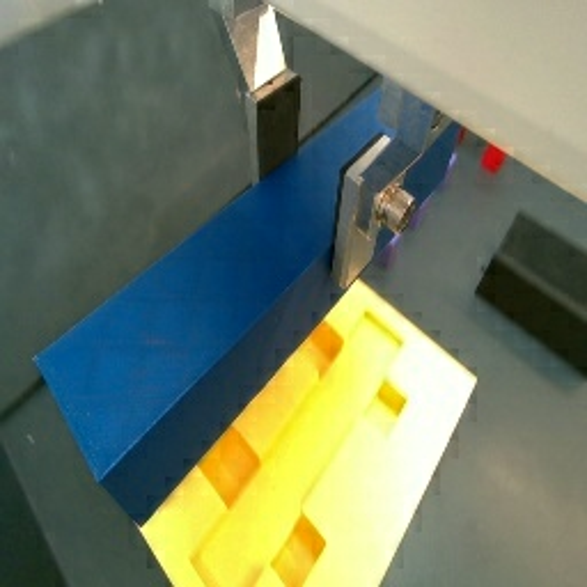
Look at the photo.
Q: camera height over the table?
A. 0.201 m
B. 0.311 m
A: B. 0.311 m
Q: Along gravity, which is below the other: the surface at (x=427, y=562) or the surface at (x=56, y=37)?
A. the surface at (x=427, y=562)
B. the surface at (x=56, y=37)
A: A. the surface at (x=427, y=562)
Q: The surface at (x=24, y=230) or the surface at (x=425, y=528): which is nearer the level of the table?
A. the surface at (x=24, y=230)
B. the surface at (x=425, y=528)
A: B. the surface at (x=425, y=528)
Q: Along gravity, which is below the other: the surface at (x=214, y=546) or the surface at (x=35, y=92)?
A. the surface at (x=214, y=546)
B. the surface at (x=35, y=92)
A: A. the surface at (x=214, y=546)
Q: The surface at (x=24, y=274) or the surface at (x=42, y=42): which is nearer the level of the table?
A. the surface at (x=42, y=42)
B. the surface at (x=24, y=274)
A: B. the surface at (x=24, y=274)
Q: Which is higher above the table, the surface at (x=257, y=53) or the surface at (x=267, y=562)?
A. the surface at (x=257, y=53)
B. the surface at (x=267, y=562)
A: A. the surface at (x=257, y=53)
